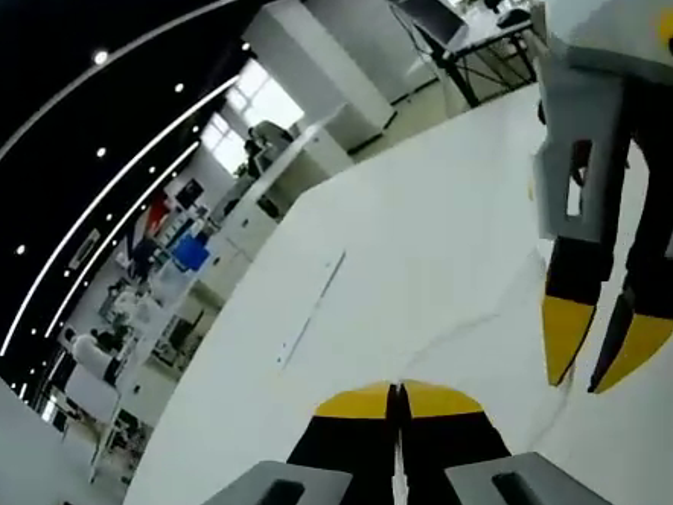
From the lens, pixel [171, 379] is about 80 inches away.
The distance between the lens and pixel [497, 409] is 11 inches.
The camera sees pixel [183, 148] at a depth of 242 inches.
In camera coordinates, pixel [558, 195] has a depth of 3 inches.
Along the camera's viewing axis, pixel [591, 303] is 4 inches out.
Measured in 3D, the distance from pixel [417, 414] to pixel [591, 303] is 3 inches.
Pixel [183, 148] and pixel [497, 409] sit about 285 inches from each other.
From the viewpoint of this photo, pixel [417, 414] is 3 inches away.
